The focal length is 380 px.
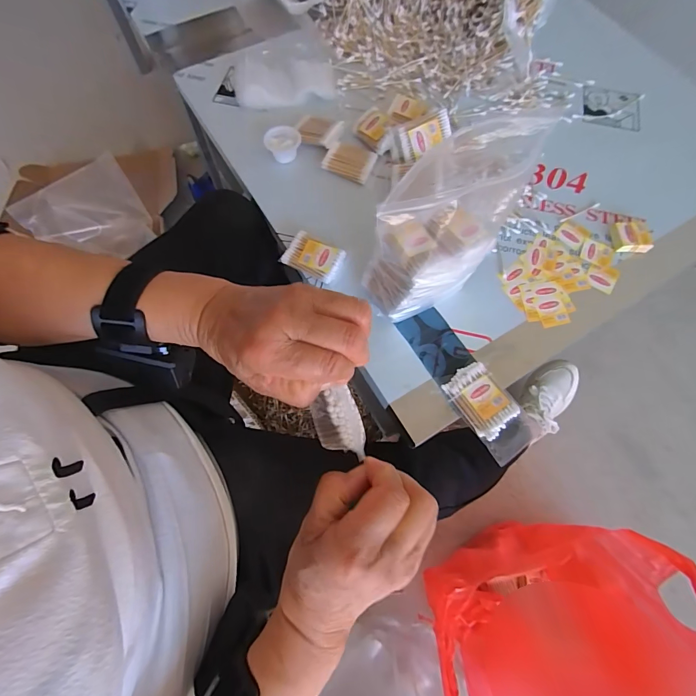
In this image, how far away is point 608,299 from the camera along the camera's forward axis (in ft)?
1.684

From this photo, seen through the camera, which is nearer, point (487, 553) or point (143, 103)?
point (487, 553)

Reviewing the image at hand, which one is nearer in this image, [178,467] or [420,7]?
[178,467]

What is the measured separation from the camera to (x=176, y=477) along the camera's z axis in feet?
0.927

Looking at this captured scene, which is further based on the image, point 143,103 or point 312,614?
point 143,103

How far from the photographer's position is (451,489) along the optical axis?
22.09 inches

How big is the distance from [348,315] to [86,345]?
218 mm

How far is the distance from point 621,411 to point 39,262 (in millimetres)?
1106

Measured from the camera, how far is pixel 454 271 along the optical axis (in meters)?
0.390

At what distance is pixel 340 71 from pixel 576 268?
500mm

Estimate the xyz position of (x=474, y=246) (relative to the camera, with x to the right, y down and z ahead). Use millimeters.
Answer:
(131, -105, 393)

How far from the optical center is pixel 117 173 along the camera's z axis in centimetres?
102.7

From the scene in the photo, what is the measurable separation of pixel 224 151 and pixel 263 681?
2.148 ft

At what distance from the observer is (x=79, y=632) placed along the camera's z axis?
0.147 metres

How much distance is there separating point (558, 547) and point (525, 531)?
0.076 metres

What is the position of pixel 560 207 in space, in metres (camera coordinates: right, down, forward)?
(0.316, -0.209, 0.565)

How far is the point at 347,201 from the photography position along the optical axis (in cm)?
56.0

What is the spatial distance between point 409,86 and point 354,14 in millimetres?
184

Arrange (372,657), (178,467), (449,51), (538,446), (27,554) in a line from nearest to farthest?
(27,554) < (178,467) < (449,51) < (372,657) < (538,446)

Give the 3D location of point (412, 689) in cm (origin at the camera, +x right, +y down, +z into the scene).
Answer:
(11.5, 61.2, 68.1)

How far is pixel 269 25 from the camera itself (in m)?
0.682

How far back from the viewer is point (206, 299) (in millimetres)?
266

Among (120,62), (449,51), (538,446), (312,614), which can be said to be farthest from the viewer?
(120,62)
